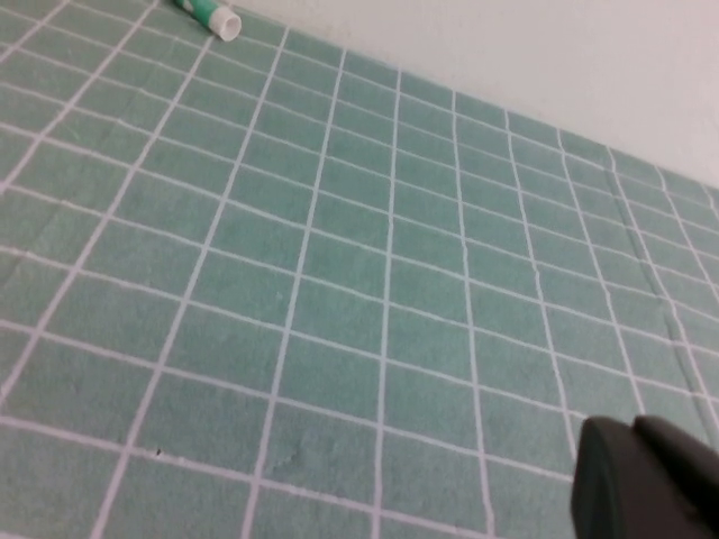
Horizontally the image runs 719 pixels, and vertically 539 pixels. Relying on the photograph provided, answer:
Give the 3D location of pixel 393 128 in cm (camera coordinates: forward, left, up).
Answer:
(46.9, -3.0, 10.4)

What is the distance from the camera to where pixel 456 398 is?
1.014ft

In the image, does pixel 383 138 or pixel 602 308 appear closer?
pixel 602 308

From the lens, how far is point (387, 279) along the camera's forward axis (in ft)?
1.16

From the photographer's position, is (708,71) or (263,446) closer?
(263,446)

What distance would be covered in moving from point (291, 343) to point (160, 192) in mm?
109

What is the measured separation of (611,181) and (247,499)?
0.40 meters

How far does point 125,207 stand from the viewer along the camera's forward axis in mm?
325

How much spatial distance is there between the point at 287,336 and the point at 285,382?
25mm

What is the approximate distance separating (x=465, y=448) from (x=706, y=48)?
0.39 m

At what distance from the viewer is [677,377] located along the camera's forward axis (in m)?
0.38

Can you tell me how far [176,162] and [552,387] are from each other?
0.23 meters

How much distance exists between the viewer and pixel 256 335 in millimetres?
295

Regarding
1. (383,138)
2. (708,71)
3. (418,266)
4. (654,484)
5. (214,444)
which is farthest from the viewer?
(708,71)

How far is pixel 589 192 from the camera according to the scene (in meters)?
0.50

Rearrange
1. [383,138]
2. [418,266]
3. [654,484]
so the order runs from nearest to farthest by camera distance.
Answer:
[654,484], [418,266], [383,138]

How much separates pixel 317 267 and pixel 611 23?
0.32 metres

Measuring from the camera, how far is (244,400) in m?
0.27

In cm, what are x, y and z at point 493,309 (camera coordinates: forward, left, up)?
(36.4, -7.7, -1.6)

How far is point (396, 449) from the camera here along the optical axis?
27.7cm

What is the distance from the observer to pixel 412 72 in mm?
541

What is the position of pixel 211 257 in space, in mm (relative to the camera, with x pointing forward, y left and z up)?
(320, 65, 10)

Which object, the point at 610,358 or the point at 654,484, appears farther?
the point at 610,358
